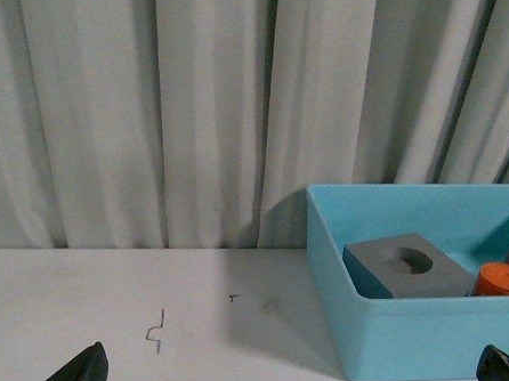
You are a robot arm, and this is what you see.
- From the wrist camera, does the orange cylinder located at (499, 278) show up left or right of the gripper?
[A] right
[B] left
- [A] right
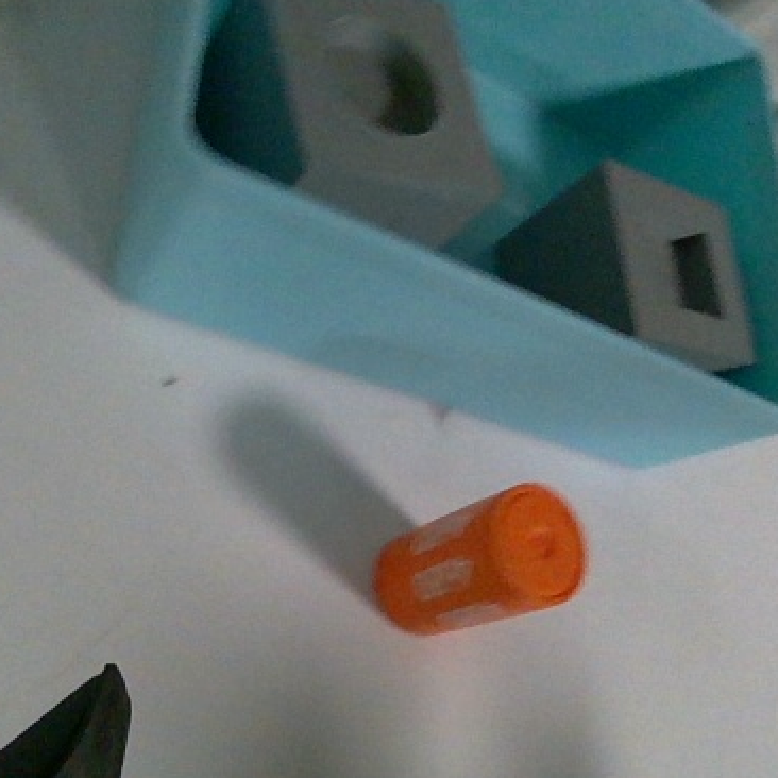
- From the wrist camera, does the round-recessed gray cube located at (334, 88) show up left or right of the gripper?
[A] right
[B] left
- [B] left
